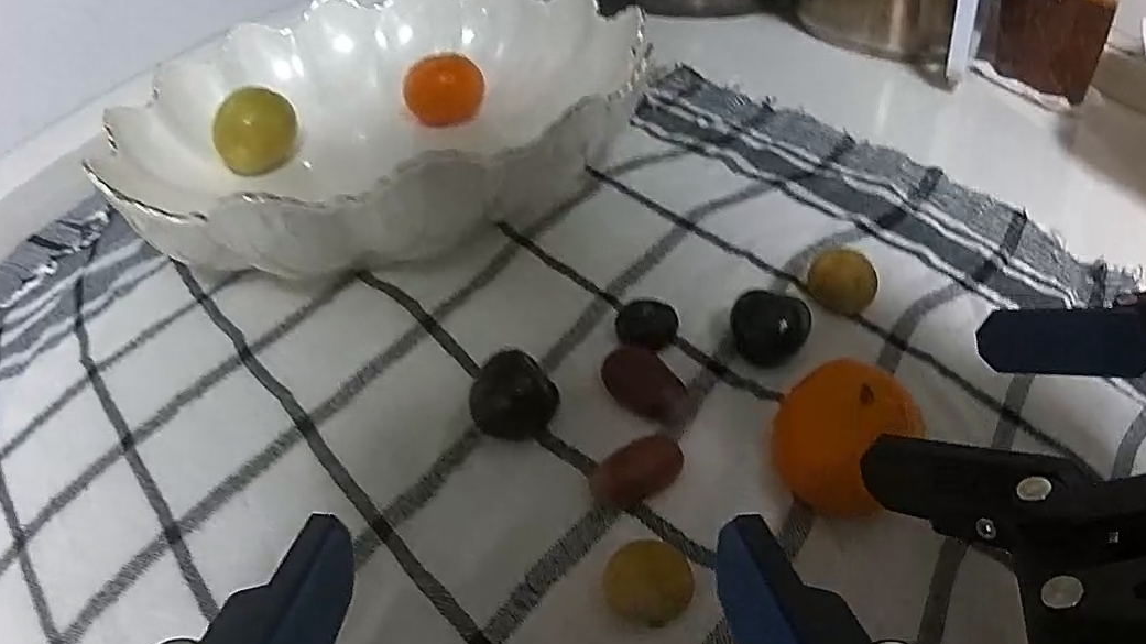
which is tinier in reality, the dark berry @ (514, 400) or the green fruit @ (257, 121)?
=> the dark berry
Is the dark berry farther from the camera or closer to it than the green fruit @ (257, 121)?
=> closer
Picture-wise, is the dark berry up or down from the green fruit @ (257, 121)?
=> down
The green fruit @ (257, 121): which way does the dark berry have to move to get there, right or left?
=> left
